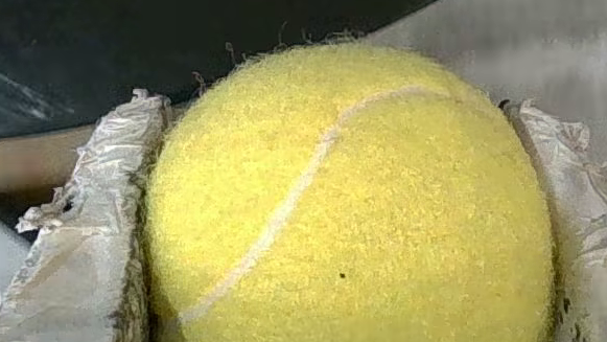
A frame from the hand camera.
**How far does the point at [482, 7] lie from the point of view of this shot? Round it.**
Maybe 0.73 metres.

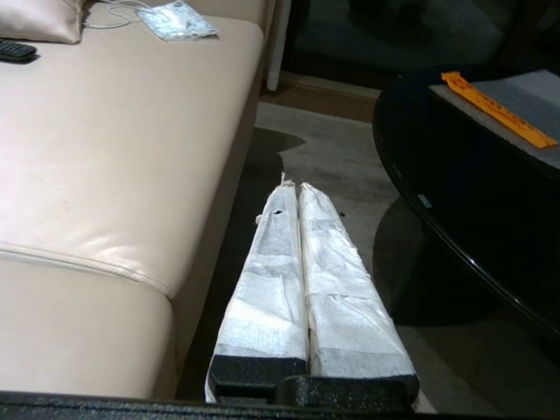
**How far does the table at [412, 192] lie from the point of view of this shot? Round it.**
Maybe 0.54 metres.

